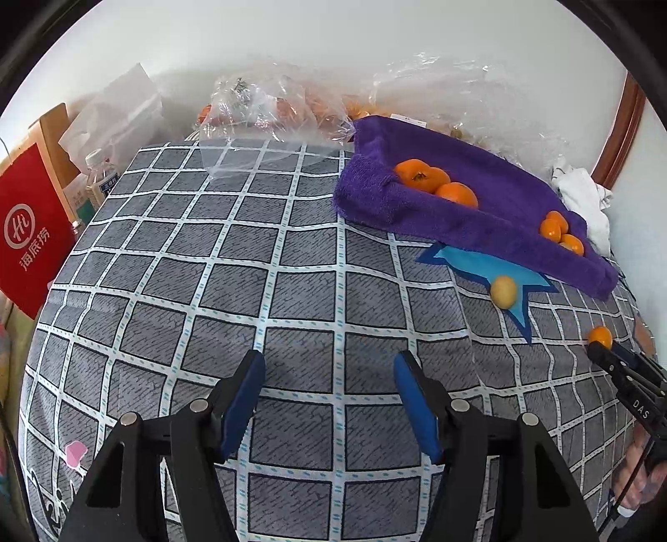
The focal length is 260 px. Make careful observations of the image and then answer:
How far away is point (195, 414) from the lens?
66 mm

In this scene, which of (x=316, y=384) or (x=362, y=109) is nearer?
(x=316, y=384)

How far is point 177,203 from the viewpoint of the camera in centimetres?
18.8

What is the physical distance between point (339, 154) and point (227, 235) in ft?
0.527

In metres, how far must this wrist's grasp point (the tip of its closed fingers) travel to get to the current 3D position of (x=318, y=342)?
0.009

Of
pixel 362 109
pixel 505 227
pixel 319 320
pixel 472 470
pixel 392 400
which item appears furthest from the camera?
pixel 362 109

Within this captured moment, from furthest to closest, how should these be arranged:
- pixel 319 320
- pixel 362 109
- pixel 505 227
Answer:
1. pixel 362 109
2. pixel 505 227
3. pixel 319 320

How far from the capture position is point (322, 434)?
0.104 m

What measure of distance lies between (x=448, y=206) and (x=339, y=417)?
0.162 meters

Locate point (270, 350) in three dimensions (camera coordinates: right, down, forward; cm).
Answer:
(-3.0, 3.1, 12.8)

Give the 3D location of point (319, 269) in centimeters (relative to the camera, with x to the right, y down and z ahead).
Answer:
(-0.6, -1.2, 16.0)

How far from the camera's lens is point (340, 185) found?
0.589 ft

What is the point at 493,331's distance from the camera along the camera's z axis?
0.152 metres

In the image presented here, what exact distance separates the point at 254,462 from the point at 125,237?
19.0 cm

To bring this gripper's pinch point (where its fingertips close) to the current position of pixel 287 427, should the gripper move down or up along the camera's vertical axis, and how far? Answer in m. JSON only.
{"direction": "down", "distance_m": 0.028}

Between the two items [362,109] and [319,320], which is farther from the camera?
[362,109]

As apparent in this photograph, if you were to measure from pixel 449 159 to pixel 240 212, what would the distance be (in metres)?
0.293

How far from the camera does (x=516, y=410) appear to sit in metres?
0.116

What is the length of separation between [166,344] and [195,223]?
10.1 cm

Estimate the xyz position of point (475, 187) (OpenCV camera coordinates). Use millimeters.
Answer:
(186, -131, 271)

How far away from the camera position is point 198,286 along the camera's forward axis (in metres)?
0.143

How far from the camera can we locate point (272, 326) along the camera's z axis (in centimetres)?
13.6

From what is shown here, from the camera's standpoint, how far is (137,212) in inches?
6.84

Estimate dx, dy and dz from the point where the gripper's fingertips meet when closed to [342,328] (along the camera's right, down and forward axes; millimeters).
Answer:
(7, -13, 7)

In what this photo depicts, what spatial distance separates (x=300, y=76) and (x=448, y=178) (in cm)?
34.4

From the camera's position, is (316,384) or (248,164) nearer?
(316,384)

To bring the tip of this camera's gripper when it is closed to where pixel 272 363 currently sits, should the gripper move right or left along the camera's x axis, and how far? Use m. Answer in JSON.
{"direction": "left", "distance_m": 0.029}
